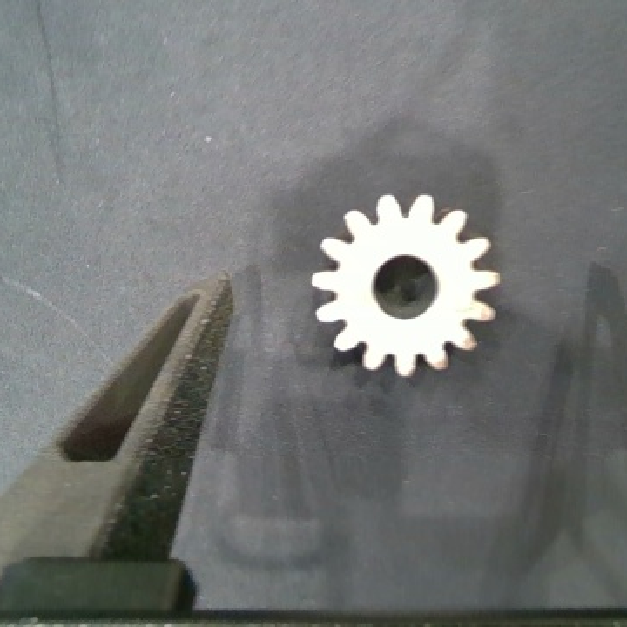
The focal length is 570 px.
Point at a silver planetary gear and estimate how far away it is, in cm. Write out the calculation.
Location: (391, 316)
Edge pixels: (314, 285), (493, 285)
Size in pixels = 493 − 314 = 179 px
Actual size ≈ 4.2 cm
Depth = focal length × actual size / size in pixels = 570 × 4.2 / 179 = 13.4 cm
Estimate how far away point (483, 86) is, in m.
0.142
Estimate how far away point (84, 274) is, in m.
0.154
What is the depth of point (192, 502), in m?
0.168
